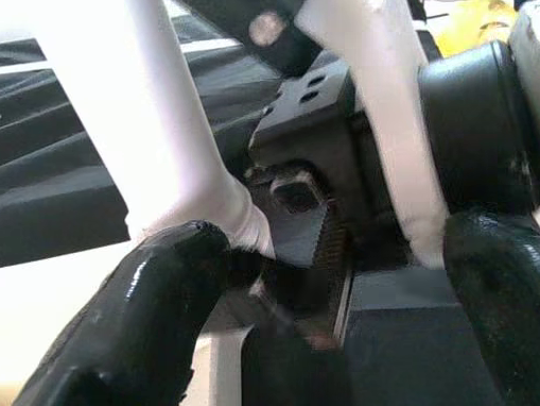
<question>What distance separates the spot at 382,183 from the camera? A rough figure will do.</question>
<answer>10 centimeters</answer>
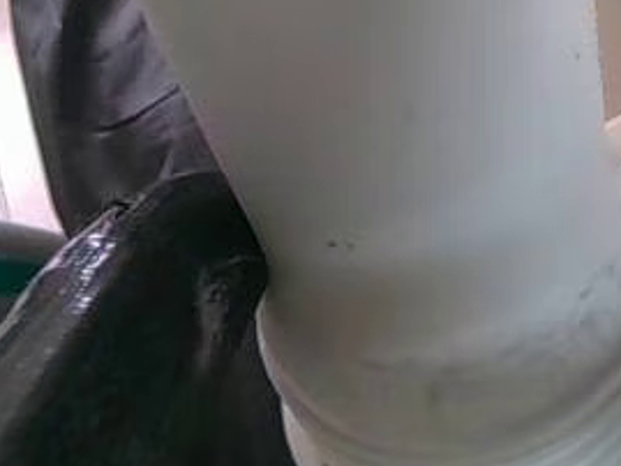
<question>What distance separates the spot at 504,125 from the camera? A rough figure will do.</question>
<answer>7 centimeters</answer>
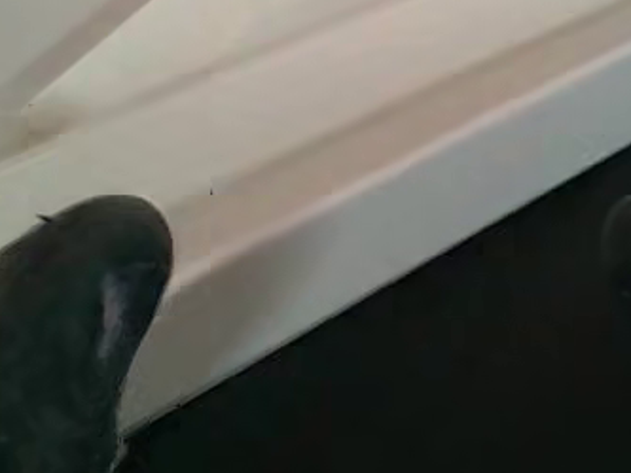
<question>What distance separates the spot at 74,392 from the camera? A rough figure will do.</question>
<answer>7 centimeters</answer>
